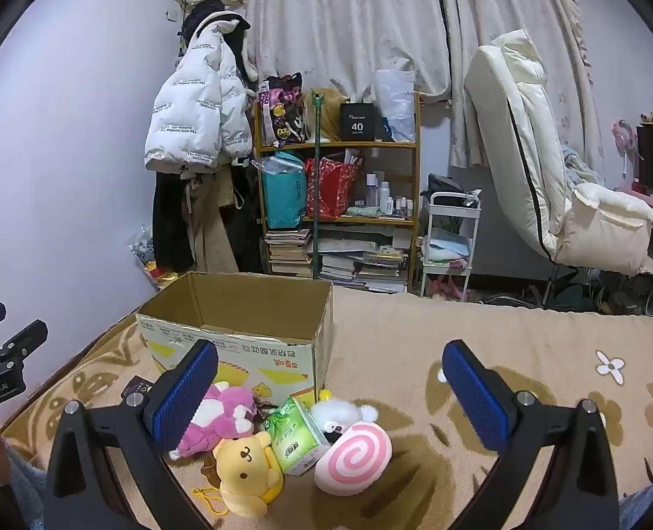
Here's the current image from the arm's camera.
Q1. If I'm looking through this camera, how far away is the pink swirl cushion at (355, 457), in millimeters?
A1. approx. 193 mm

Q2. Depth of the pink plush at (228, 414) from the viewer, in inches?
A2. approx. 9.3 in

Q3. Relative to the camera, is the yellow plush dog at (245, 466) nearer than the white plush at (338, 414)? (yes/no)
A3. yes

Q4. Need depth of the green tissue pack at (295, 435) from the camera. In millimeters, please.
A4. approx. 221 mm

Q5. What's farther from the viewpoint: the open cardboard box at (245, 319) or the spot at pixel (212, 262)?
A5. the spot at pixel (212, 262)

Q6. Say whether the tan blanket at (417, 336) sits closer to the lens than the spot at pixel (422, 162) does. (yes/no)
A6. yes

